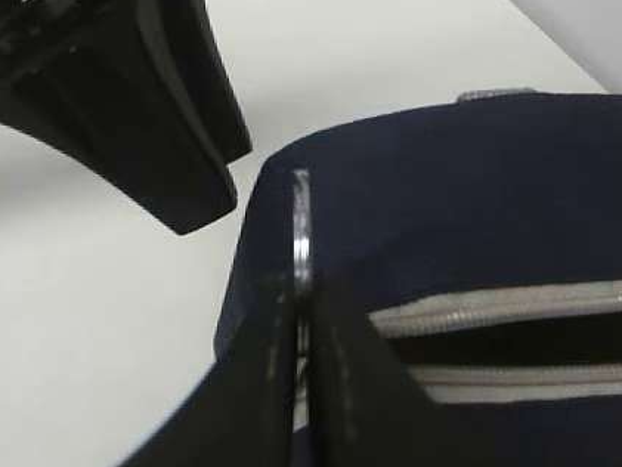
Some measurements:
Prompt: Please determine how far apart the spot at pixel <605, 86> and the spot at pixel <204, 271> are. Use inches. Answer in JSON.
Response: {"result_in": 12.3}

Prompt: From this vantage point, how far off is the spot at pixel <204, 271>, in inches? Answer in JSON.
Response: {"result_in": 16.5}

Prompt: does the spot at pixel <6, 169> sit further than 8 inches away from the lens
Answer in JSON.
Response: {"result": true}

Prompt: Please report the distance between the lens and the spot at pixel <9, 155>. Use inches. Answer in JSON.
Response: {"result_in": 18.8}

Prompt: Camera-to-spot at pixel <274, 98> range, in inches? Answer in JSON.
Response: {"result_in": 20.1}

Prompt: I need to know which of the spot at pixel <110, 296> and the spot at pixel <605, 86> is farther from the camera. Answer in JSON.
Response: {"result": "spot at pixel <605, 86>"}

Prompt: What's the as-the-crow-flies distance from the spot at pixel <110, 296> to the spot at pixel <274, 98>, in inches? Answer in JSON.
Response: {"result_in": 7.3}

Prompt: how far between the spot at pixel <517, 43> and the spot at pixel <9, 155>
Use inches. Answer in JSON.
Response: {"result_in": 14.6}

